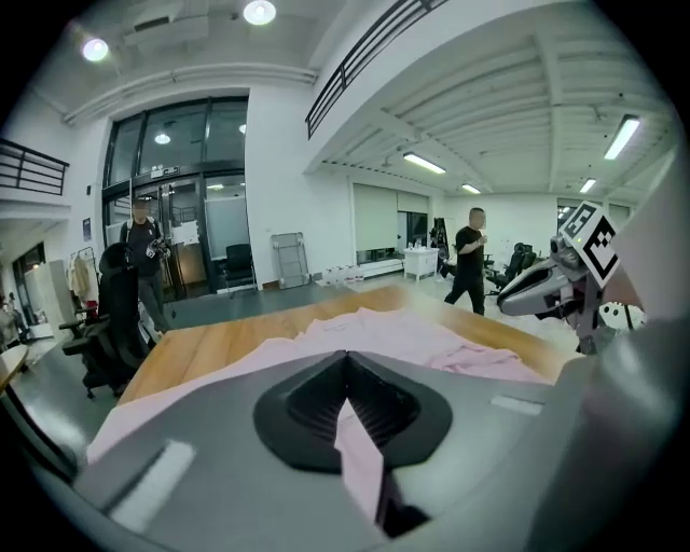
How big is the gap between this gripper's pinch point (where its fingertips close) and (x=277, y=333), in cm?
40.6

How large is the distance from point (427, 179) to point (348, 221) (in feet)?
9.611

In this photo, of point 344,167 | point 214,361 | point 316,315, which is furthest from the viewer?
point 344,167

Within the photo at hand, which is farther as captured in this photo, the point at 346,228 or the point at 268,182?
the point at 346,228

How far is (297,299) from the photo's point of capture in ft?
8.984

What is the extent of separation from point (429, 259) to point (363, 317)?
429.0cm

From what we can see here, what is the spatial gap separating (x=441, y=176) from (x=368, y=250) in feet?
9.980

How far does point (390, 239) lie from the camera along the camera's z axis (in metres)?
4.771

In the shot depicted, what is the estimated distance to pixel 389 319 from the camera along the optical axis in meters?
0.469

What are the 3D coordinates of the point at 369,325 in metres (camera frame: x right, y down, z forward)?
(0.076, 0.152, 0.456)

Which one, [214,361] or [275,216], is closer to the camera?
[214,361]

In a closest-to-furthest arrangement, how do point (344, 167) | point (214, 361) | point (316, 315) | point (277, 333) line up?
point (214, 361) → point (277, 333) → point (316, 315) → point (344, 167)

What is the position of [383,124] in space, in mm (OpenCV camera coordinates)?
(511, -1887, 1608)

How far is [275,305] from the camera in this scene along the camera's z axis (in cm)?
248.8

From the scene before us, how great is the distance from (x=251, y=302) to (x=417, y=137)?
376.7cm

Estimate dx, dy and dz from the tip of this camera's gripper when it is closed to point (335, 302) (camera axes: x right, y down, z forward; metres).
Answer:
(-0.036, 0.064, 0.527)

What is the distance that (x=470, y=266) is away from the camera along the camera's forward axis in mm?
1563

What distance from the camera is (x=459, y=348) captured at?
0.299 meters

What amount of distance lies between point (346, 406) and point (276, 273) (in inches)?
129.51

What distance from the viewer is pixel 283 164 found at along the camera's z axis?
112.56 inches

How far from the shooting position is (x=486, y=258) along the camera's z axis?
4069 mm

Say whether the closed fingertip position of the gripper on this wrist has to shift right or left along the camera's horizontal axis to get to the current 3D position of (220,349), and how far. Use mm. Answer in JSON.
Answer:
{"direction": "left", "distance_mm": 336}

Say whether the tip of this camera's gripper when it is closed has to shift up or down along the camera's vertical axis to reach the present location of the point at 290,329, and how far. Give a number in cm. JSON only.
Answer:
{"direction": "down", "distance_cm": 11.7}

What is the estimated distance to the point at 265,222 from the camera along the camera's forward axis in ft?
9.764

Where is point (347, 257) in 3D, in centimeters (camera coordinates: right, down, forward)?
(11.6, -39.0, 399.6)

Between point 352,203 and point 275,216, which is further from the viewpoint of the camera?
point 352,203

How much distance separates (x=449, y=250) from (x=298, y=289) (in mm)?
5271
